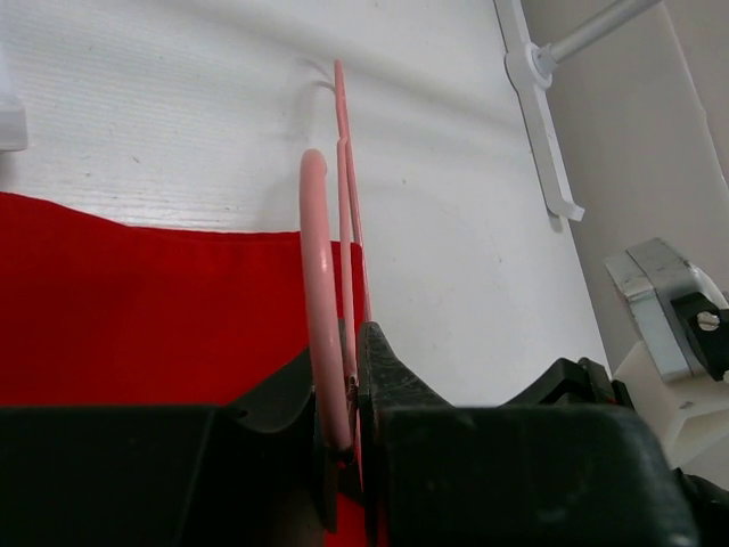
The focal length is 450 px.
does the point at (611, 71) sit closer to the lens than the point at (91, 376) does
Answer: No.
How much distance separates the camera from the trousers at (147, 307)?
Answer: 171 mm.
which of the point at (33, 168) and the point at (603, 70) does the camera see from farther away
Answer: The point at (603, 70).
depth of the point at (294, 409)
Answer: 76 mm.
